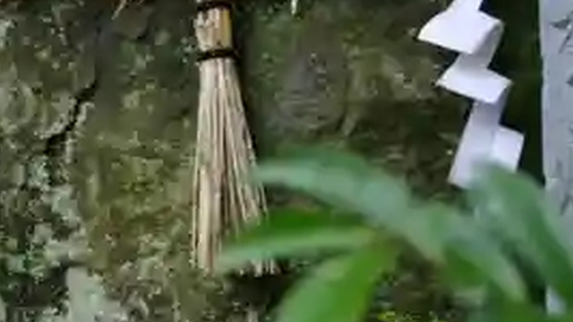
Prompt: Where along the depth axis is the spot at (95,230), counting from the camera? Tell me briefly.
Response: It's about 2.87 meters away.

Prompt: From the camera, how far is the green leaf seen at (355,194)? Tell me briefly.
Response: Around 1.79 meters.

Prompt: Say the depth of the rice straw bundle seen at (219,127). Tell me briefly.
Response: 2.73 meters, roughly.

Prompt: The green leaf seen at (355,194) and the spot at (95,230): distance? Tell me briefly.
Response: Approximately 1.09 meters.

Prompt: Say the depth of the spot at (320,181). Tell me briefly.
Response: It's about 1.81 meters away.

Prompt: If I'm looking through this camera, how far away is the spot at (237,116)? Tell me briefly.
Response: 2.74 meters, roughly.

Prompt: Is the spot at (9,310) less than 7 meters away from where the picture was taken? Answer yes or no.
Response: yes

